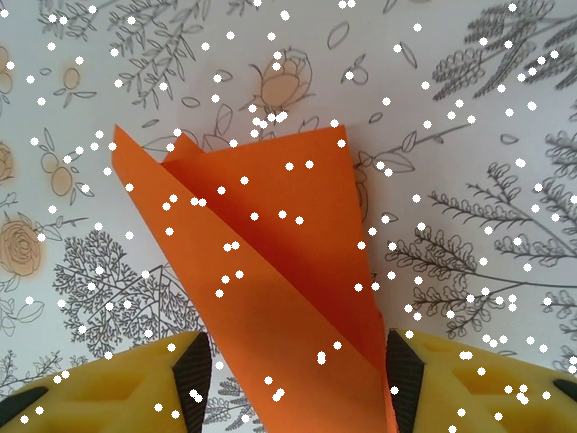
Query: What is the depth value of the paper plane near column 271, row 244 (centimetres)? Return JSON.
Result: {"answer_cm": 11.1}
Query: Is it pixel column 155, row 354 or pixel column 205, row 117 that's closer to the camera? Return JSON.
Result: {"answer": "pixel column 155, row 354"}
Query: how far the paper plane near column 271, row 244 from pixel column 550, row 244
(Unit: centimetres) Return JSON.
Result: {"answer_cm": 7.8}
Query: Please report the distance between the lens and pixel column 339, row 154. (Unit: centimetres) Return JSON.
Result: {"answer_cm": 10.2}
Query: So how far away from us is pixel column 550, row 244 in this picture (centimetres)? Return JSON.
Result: {"answer_cm": 9.3}
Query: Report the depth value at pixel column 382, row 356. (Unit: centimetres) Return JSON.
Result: {"answer_cm": 10.7}
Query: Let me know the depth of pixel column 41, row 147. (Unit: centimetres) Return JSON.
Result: {"answer_cm": 14.9}
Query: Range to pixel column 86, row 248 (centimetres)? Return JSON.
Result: {"answer_cm": 14.8}
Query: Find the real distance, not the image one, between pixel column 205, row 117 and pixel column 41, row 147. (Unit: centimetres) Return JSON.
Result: {"answer_cm": 8.2}
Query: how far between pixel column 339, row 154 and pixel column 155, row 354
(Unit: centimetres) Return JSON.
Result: {"answer_cm": 7.0}
